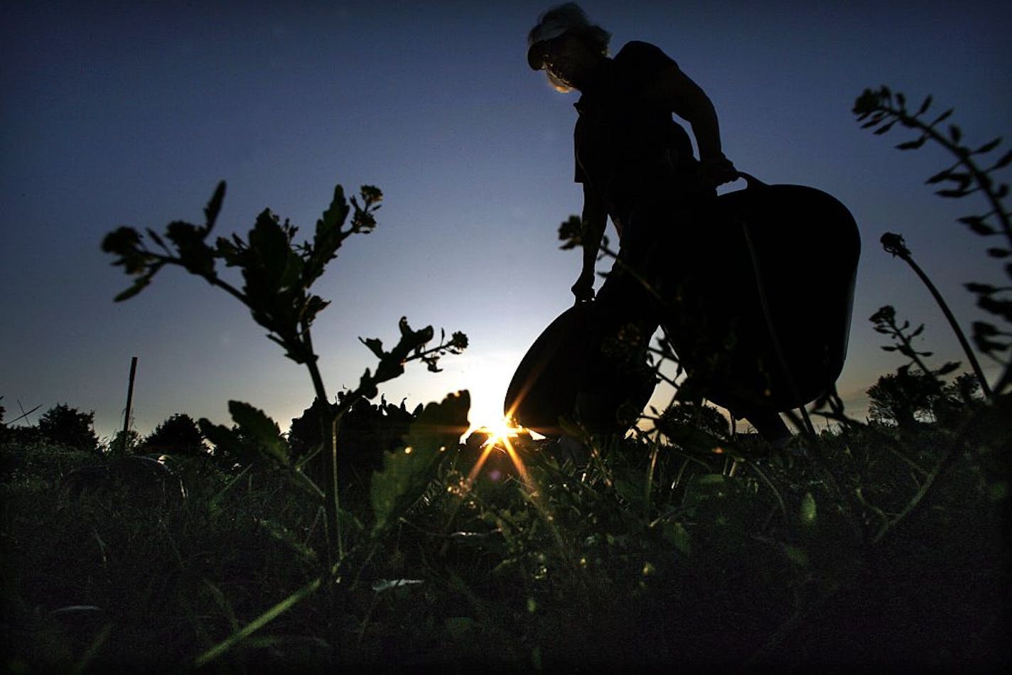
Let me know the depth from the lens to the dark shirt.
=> About 8 ft.
